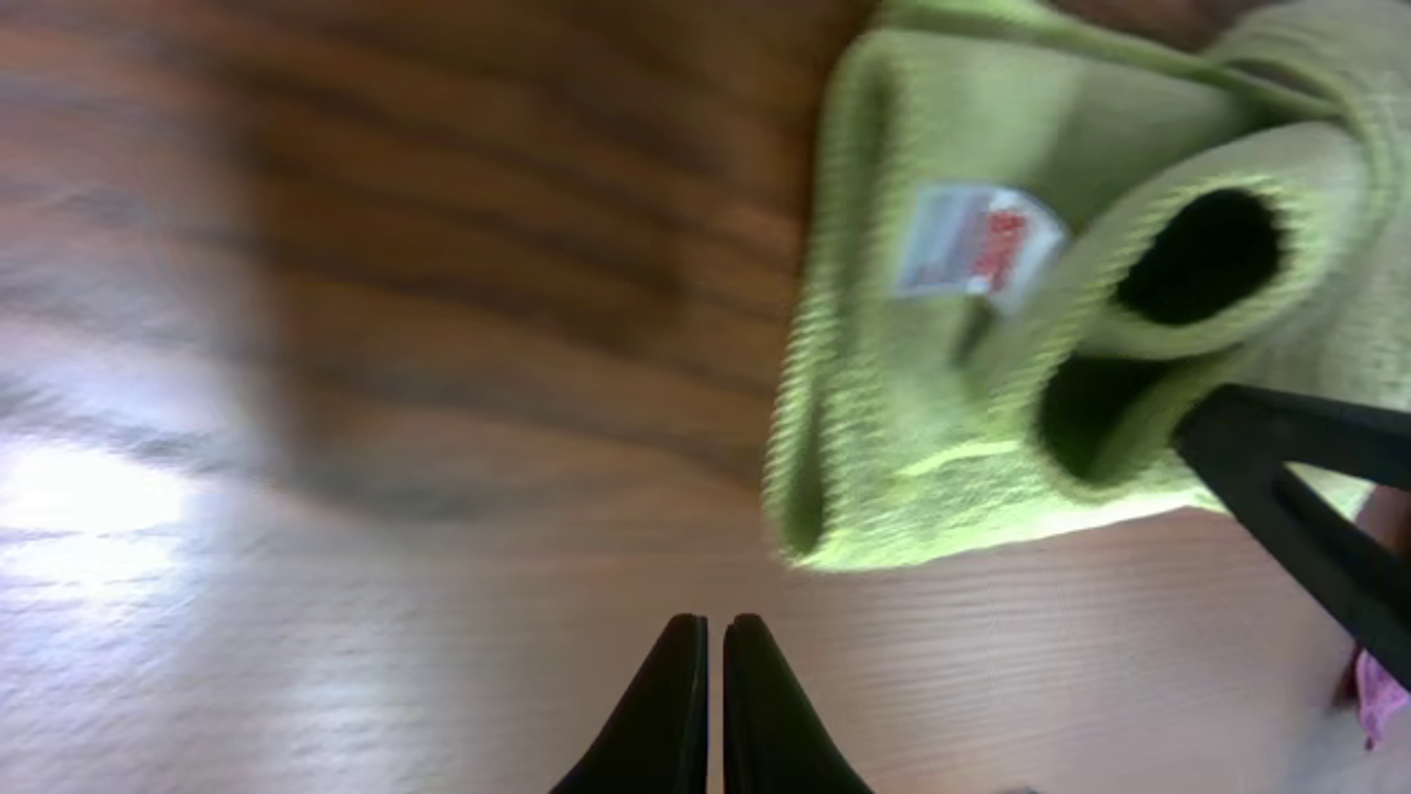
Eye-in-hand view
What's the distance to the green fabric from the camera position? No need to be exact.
14 cm
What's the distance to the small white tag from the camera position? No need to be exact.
12 cm
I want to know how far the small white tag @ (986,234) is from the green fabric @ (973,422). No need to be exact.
4 cm
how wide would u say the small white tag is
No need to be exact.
2 cm
